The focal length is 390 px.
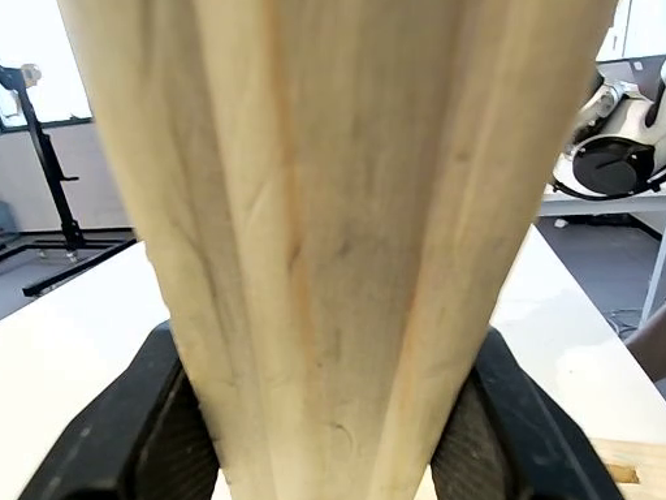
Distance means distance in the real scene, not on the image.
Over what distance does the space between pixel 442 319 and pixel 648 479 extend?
26.9 cm

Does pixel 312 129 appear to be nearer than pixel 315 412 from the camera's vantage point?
Yes

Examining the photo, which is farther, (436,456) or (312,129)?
(436,456)

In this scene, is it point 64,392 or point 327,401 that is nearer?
point 327,401

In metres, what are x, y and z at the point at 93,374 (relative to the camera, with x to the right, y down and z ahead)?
(-0.233, 0.121, 0.380)

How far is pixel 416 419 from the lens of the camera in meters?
0.063

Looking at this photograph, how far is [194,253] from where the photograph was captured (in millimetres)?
50

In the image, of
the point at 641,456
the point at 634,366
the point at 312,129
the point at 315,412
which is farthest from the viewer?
the point at 634,366

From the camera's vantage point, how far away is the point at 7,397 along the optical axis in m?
0.360

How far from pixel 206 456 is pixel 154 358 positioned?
20 millimetres

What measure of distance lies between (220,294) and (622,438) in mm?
308

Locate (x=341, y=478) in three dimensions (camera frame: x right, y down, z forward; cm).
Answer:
(0.2, 4.1, 6.9)

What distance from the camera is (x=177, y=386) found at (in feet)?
0.197

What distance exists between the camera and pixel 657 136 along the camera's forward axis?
326mm

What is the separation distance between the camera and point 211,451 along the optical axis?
0.232 ft

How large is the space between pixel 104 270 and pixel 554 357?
63.7 cm

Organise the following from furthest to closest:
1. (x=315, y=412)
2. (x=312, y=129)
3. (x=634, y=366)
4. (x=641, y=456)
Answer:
(x=634, y=366) > (x=641, y=456) > (x=315, y=412) > (x=312, y=129)

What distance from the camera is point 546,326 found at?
1.215 ft

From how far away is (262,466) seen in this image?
0.069 m

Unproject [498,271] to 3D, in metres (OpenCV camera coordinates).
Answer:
(0.022, 0.003, 0.052)

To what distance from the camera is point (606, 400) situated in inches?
11.09
